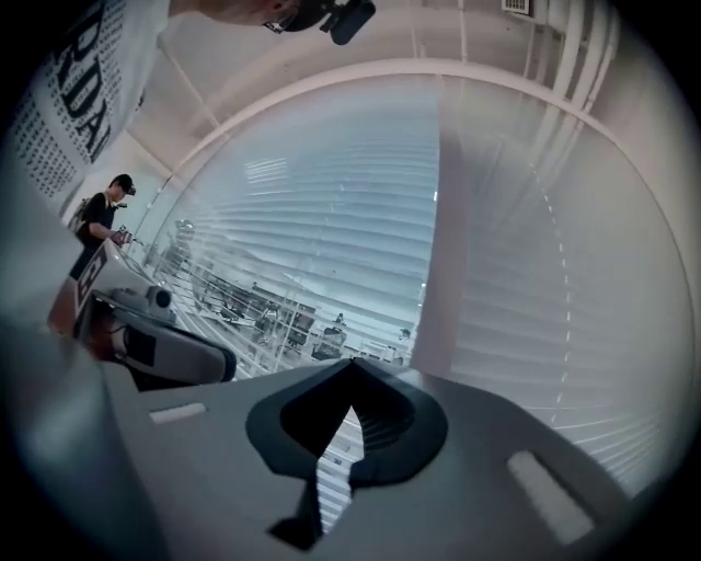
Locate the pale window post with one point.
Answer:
[438,274]

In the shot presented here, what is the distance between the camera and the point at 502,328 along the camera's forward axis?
115mm
